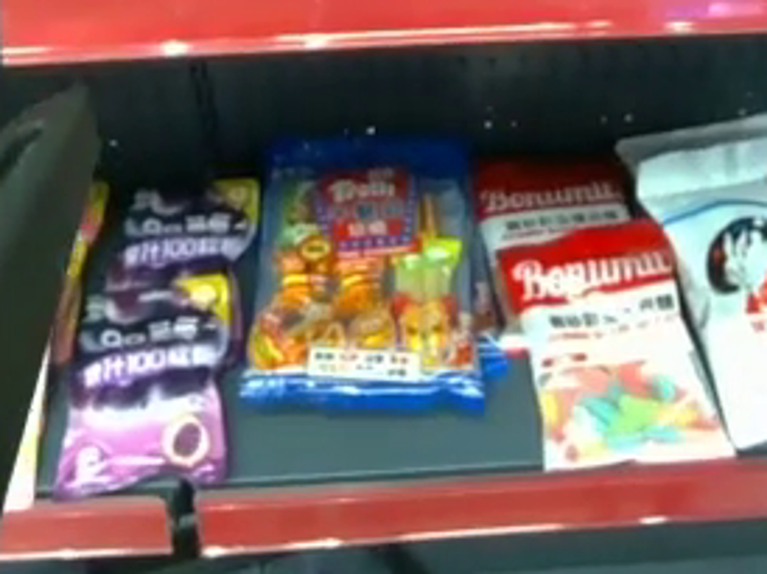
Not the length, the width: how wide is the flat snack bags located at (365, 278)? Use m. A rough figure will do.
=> 0.15 m.
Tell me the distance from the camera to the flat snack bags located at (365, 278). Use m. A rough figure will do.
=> 0.67 m.
